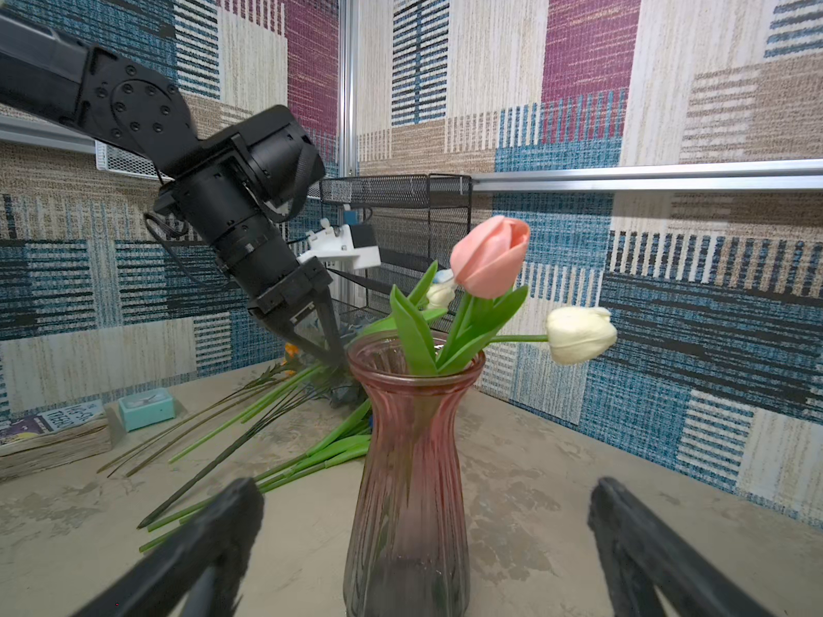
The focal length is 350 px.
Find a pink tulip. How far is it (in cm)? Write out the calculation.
Position in the image: (490, 256)
Edges: (470, 293), (506, 217)
Size in pixels = sqrt((506 - 470)^2 + (293 - 217)^2) = 84 px
Actual size: about 3.9 cm
Depth = focal length * actual size / size in pixels = 350 * 3.9 / 84 = 16.2 cm
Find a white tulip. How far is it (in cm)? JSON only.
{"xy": [578, 336], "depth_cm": 21.8}
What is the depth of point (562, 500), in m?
0.428
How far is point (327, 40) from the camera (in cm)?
83.4
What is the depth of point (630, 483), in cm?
46.3
